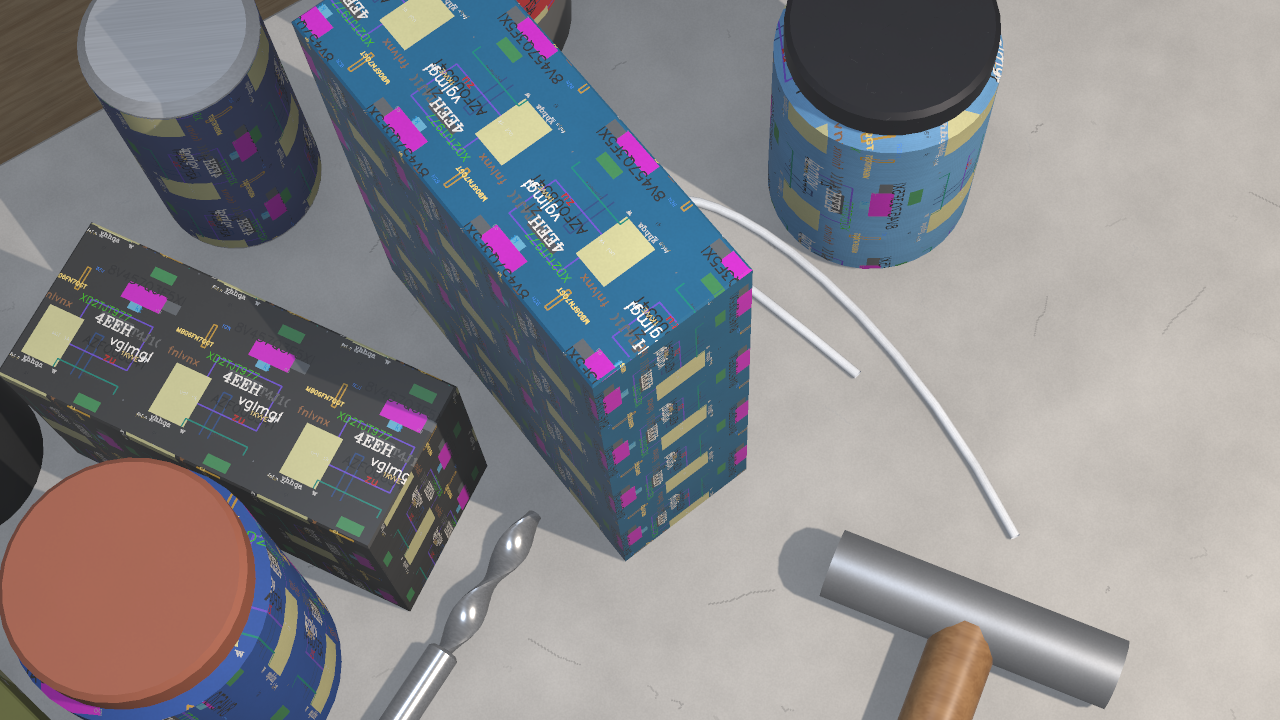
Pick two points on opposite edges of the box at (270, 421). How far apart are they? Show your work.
Actual size ≈ 17.1 cm
Opposite edges: (37, 310), (461, 512)
Size in the image = sqrt((461 - 37)^2 + (512 - 310)^2) = 470 px
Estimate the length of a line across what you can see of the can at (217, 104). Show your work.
Actual size ≈ 6.4 cm
Opposite edges: (126, 144), (286, 75)
Size in the image = sqrt((286 - 126)^2 + (144 - 75)^2) = 174 px
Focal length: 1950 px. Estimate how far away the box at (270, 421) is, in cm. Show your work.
Distance = focal length * actual size / size in the image = 1950 * 17.1 / 470 = 70.9 cm
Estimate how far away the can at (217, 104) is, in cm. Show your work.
Distance = focal length * actual size / size in the image = 1950 * 6.4 / 174 = 71.7 cm
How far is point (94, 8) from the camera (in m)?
0.698
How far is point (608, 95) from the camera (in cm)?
81.5
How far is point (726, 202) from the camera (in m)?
0.796
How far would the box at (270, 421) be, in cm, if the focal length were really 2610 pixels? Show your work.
Distance = focal length * actual size / size in the image = 2610 * 17.1 / 470 = 95.0 cm
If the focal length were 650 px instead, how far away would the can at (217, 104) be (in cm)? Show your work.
Distance = focal length * actual size / size in the image = 650 * 6.4 / 174 = 23.9 cm
